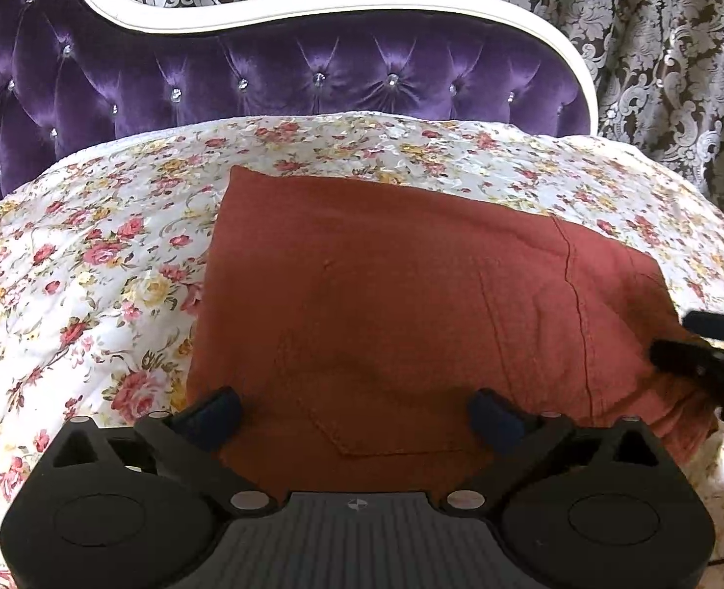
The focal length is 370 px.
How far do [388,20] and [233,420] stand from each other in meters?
0.49

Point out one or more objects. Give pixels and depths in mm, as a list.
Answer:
- floral bedspread [90, 275]: 194 mm
- purple tufted headboard [310, 79]: 410 mm

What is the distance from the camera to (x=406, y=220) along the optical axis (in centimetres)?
19.6

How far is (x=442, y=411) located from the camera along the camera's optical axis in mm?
135

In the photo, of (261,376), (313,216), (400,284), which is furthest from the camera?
(313,216)

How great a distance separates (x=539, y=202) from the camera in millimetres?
306

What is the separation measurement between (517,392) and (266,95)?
0.45 metres

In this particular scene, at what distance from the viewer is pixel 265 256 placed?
17.7cm

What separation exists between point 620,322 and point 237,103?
1.567 feet

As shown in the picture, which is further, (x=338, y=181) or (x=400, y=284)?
(x=338, y=181)

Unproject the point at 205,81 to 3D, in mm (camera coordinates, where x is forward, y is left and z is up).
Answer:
(387, 203, 281)

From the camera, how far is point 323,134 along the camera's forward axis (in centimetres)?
37.5

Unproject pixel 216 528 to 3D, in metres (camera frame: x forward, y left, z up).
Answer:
(0.049, 0.025, -0.040)

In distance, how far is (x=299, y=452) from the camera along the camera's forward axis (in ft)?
0.40

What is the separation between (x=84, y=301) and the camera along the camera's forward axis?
178mm

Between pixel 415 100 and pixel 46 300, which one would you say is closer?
pixel 46 300

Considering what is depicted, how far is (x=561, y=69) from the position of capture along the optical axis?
438 millimetres

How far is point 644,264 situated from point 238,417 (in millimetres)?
267
